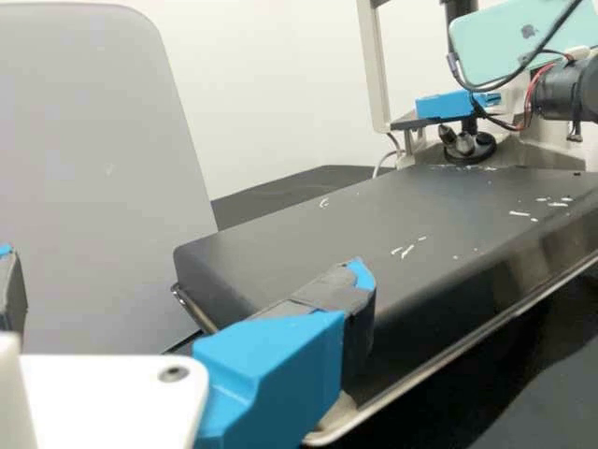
[request] Tell me: point (124,190) or the dark slab at (420,242), which is nearer the camera?
[reply] dark slab at (420,242)
[request] Is point (420,320) at less than 18 centimeters from the camera?
[reply] no
[request] Report the point-to-point distance between the dark slab at (420,242) and point (239,79). Give it in cm. Number only.
[reply] 112.9
[request] Is the distance from the camera to point (239,79) smaller than the distance from the camera to point (36,38)?
[reply] no
[request] Using depth, how far is point (223,145) from point (420,320) in cm? Number only.
[reply] 116.0
[request] For point (472,186) and point (208,281), whose distance to the camera is larger?
[reply] point (472,186)
[request] Compute the depth of point (223,145) in camera coordinates. Give it in cm. Number only.
[reply] 133.0
